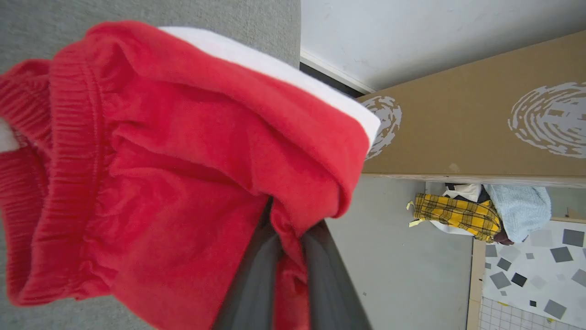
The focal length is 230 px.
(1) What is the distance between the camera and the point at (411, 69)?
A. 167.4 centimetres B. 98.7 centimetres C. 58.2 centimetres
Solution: C
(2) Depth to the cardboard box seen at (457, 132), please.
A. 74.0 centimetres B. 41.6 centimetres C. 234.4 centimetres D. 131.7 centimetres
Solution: B
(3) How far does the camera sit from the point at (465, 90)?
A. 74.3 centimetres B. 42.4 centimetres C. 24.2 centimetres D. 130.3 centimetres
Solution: B
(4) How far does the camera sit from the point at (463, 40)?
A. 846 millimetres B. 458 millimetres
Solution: B
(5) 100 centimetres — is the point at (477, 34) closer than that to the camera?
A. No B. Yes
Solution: B
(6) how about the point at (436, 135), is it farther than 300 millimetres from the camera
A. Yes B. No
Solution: A
